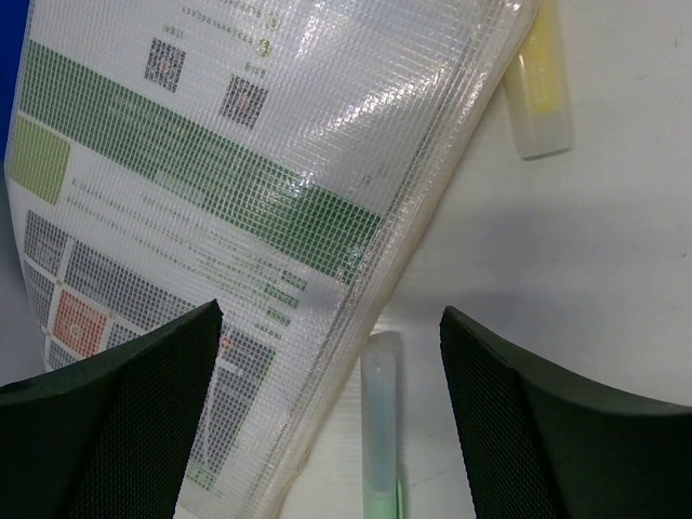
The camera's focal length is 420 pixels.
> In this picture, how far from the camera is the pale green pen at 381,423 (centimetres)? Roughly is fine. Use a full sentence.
The camera sees the pale green pen at 381,423 at a depth of 21 centimetres.
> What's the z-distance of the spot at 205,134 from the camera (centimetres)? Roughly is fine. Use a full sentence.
In this image, the depth of the spot at 205,134 is roughly 21 centimetres.
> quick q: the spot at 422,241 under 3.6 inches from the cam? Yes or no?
no
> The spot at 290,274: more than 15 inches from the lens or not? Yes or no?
no
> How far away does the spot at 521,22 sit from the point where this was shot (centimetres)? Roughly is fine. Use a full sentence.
Measured from the camera, the spot at 521,22 is 16 centimetres away.
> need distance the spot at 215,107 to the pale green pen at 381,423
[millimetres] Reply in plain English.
Straight-line distance, the spot at 215,107 to the pale green pen at 381,423: 175 millimetres.
